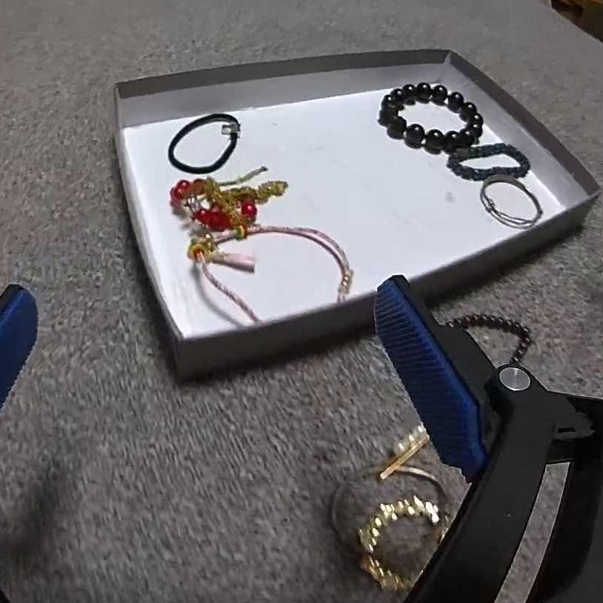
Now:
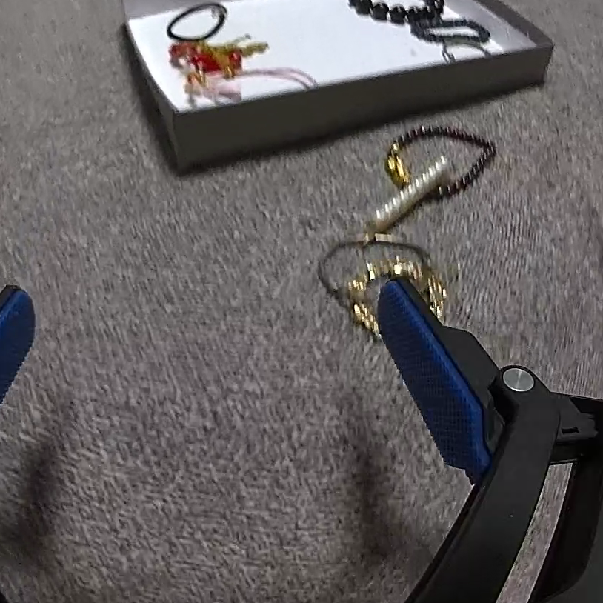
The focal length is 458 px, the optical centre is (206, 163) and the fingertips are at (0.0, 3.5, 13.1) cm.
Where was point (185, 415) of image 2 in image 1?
out of view
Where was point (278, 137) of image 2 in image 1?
[297, 343]
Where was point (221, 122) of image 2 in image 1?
[230, 340]
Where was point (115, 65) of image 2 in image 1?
[106, 198]
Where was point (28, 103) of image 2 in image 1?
[1, 241]
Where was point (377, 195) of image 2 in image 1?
[402, 416]
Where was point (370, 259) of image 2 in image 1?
[386, 496]
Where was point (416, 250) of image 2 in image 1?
[436, 483]
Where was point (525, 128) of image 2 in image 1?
[562, 302]
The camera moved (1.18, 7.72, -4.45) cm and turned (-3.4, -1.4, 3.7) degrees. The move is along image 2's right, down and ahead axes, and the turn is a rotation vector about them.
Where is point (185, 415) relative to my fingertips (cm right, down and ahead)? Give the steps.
Same point in image 1: out of view, so can't triangulate
Depth by eye ~ 13.7 cm
Right of the camera ~ -0.7 cm
Down from the camera ~ 8.5 cm
Offset = (right, down, depth) - fingertips = (-0.7, 8.5, 13.7) - (0.0, 3.5, 13.1) = (-0.7, 5.0, 0.6) cm
Is that point where the fingertips would close? no
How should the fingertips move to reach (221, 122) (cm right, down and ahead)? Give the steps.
Same point in image 1: (230, 340)
Lens distortion: small
With the camera's turn undone = (230, 340) rotated by (3.4, 1.4, -3.7) degrees = (251, 308)
Disparity in y = 308 - 122 = 186 px
Pixels from centre = 308 - 163 = 145 px
Depth = (focal length * move down - pixels from centre * move ahead) / disparity = (458 * 7.72 - 145 * (-4.45)) / 186 = (3535.76 - (-645.25)) / 186 = 4181.01 / 186 = 22.5 cm
Right of the camera = (x - centre x) * depth / focal length = (221 - 206) * 22.5 / 458 = 0.7 cm
Down from the camera = (y - centre y) * depth / focal length = (122 - 163) * 22.5 / 458 = -2.0 cm
Offset = (right, down, depth) - fingertips = (0.7, -2.0, 22.5) - (0.0, 3.5, 13.1) = (0.7, -5.5, 9.4) cm
Is that point where the fingertips would close? no
